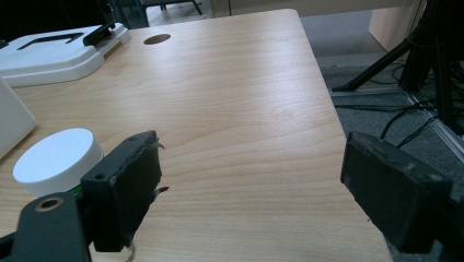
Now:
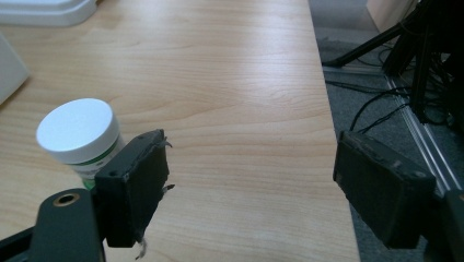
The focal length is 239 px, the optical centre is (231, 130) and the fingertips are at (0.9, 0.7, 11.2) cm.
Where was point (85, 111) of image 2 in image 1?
[68, 140]
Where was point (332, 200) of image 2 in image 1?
[354, 215]
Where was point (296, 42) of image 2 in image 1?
[293, 59]
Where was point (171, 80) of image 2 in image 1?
[169, 111]
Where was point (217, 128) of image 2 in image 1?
[215, 150]
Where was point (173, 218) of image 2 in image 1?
[166, 254]
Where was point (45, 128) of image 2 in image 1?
[24, 161]
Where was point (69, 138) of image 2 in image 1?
[50, 164]
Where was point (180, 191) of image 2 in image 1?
[174, 222]
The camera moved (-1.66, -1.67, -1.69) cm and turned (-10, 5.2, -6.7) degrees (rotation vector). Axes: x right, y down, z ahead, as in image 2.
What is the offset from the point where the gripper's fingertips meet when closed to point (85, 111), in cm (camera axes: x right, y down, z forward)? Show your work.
Match in image 1: (68, 140)
Lens distortion: small
With the camera's turn undone = (68, 140) rotated by (10, -5.2, 6.7) degrees = (34, 75)
Parallax in x = 34 - 85 = -51 px
Pixels from centre = 34 - 231 = -197 px
Depth = (focal length * move right - pixels from centre * move ahead) / parallax = (239 * (-1.66) - (-197) * (-1.69)) / (-51) = (-396.74 - 332.93) / (-51) = -729.67 / (-51) = 14.3 cm
Right of the camera = (x - centre x) * depth / focal length = (85 - 231) * 14.3 / 239 = -8.7 cm
Down from the camera = (y - centre y) * depth / focal length = (111 - 130) * 14.3 / 239 = -1.1 cm
Offset = (right, down, depth) - fingertips = (-8.7, -1.1, 14.3) - (0.9, 0.7, 11.2) = (-9.6, -1.8, 3.1) cm
Would closing now pinch that exact spot? no
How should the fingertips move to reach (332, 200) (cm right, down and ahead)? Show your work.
Match in image 1: (354, 215)
Lens distortion: small
With the camera's turn undone = (354, 215) rotated by (10, -5.2, 6.7) degrees = (315, 179)
Parallax in y = 179 - 200 = -21 px
Pixels from centre = 179 - 130 = 49 px
Depth = (focal length * move down - pixels from centre * move ahead) / parallax = (239 * (-1.67) - 49 * (-1.69)) / (-21) = (-399.13 - (-82.81)) / (-21) = -316.32 / (-21) = 15.1 cm
Right of the camera = (x - centre x) * depth / focal length = (332 - 231) * 15.1 / 239 = 6.4 cm
Down from the camera = (y - centre y) * depth / focal length = (200 - 130) * 15.1 / 239 = 4.4 cm
Offset = (right, down, depth) - fingertips = (6.4, 4.4, 15.1) - (0.9, 0.7, 11.2) = (5.5, 3.7, 3.9) cm
Would closing now pinch that exact spot? no
